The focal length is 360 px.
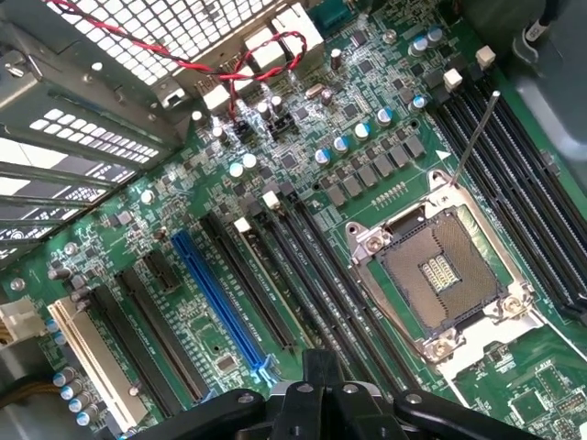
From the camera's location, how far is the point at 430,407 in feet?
0.29

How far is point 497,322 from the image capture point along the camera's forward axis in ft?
0.66

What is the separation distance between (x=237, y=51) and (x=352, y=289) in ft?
0.48

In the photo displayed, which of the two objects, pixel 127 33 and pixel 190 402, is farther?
pixel 190 402

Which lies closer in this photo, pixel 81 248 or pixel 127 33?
pixel 127 33

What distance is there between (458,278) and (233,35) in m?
0.18

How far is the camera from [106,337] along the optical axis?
22.2 cm

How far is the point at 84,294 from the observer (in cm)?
21.4

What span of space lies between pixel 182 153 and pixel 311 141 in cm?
7.9

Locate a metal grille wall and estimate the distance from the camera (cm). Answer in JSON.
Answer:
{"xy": [183, 28], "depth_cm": 15.7}

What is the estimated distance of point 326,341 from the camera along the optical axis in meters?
0.21

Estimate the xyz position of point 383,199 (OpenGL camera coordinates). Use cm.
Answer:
(5.3, 1.4, -20.9)

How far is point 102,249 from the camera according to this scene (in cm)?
22.2

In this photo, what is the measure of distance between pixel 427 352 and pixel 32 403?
23.1 cm

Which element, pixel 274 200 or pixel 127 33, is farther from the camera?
pixel 274 200

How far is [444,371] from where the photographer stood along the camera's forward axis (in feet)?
0.64

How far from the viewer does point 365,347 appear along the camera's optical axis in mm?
208

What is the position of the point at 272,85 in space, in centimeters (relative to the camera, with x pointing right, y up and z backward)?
(-1.2, 8.2, -21.4)
